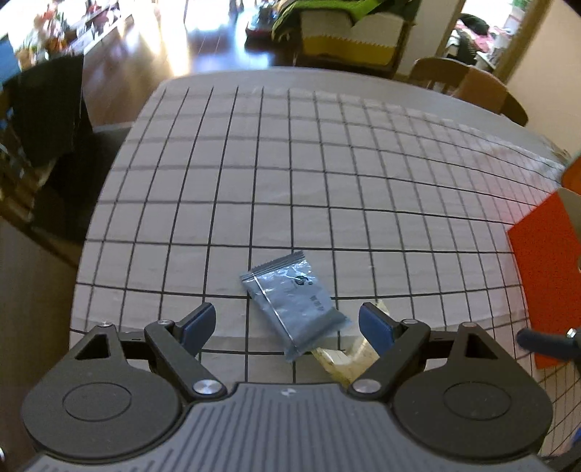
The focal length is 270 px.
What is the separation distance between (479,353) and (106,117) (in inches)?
83.26

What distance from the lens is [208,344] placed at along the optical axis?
8.18 inches

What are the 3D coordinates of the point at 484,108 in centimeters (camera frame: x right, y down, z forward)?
(59.0, -40.0, 58.4)

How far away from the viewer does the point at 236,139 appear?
1.021 feet

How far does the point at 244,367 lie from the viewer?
20.3cm

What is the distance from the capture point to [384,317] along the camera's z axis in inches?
4.44

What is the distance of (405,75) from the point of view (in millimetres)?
1686

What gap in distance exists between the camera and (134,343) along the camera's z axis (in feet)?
0.269

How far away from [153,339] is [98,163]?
0.816 m

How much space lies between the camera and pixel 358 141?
0.333 metres

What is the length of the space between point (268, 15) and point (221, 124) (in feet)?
8.102

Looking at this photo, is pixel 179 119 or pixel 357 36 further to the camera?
pixel 357 36

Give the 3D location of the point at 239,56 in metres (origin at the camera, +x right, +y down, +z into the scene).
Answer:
(-0.406, -1.527, 1.854)

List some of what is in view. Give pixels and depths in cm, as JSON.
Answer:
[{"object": "worktop", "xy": [291, 163], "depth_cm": 30.1}, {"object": "blue packet", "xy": [294, 303], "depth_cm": 21.5}, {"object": "pale packet", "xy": [345, 359], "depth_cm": 18.1}]

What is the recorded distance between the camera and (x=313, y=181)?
0.963 ft

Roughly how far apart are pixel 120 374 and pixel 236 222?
212 millimetres

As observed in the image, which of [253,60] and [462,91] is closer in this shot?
[462,91]

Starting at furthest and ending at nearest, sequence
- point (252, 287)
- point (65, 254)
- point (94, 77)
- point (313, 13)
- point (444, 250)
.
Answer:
1. point (94, 77)
2. point (313, 13)
3. point (65, 254)
4. point (444, 250)
5. point (252, 287)
